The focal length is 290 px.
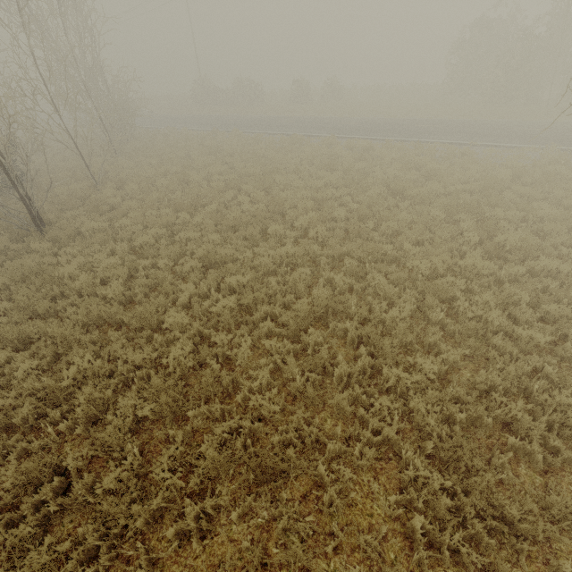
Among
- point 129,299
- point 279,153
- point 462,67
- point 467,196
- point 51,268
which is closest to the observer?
point 129,299

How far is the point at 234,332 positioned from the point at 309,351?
1766 millimetres

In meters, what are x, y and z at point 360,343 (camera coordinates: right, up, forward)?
(1.57, -1.21, 6.02)

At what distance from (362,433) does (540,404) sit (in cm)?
299

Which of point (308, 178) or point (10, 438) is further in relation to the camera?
point (308, 178)

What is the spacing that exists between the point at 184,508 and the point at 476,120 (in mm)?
27400

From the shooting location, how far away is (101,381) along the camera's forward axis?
4.96m

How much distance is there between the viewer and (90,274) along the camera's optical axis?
785 cm

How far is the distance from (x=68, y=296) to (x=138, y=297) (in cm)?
206

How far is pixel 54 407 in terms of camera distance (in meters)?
5.20

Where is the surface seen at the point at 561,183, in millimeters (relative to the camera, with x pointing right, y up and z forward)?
(10537, 3911, 10930)

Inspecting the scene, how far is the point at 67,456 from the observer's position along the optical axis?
15.2ft

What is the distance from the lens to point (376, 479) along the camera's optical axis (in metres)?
4.09

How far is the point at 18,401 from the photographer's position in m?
4.90

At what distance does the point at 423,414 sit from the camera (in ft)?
14.8

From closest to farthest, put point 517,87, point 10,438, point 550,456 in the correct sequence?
point 550,456
point 10,438
point 517,87

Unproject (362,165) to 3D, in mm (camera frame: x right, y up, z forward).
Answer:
(3797, 5973, 14211)

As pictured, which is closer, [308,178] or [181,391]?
[181,391]

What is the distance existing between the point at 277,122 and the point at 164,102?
2886 cm

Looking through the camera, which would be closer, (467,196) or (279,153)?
(467,196)

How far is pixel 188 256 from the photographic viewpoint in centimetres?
925
